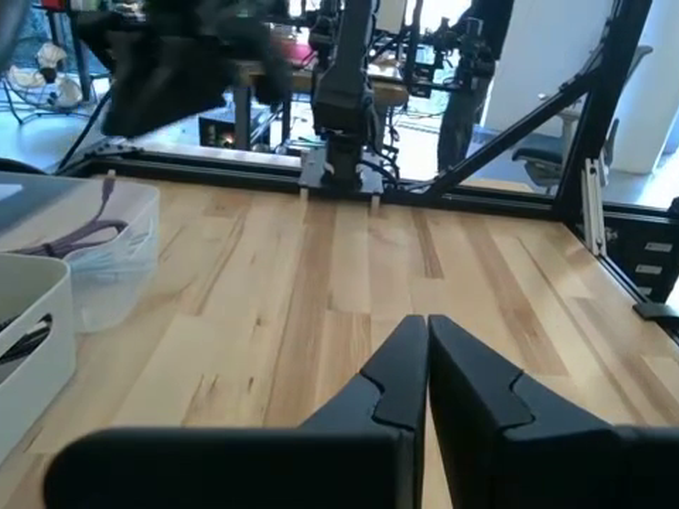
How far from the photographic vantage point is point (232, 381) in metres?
0.357

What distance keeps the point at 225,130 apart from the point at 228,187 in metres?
1.853

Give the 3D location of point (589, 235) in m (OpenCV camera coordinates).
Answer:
(0.360, -0.028, 0.627)

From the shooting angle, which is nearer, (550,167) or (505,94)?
(550,167)

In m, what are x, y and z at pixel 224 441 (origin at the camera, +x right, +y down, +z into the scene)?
(-0.009, 0.014, 0.036)

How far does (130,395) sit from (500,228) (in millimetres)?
518

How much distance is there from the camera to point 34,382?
0.303 m

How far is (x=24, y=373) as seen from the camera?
0.291m

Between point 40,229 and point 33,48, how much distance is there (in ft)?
12.991

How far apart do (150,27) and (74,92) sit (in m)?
4.031

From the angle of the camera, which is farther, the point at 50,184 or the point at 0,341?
the point at 50,184

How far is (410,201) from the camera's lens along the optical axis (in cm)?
70.2

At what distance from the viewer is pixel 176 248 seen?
1.743 ft

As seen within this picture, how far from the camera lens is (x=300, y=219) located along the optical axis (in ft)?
2.047

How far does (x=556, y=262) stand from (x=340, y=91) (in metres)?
0.369

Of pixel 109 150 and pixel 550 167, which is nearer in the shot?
pixel 109 150

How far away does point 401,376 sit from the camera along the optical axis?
2.86 inches

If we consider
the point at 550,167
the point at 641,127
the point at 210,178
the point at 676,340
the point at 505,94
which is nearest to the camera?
the point at 676,340

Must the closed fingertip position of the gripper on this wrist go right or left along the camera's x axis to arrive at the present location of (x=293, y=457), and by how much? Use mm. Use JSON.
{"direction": "left", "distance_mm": 25}

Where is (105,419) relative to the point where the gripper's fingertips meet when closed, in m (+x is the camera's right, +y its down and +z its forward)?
(-0.176, 0.090, 0.212)

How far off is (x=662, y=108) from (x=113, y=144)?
3.984m

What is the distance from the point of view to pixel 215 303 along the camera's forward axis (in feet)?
1.454

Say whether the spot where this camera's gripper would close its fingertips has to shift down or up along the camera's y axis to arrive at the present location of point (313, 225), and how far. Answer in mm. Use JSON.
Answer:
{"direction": "up", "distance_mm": 58}

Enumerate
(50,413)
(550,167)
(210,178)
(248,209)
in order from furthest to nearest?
(550,167), (210,178), (248,209), (50,413)

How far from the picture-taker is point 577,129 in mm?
639

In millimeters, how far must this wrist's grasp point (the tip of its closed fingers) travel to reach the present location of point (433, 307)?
365

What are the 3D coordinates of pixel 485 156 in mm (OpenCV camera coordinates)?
(216, -145, 658)
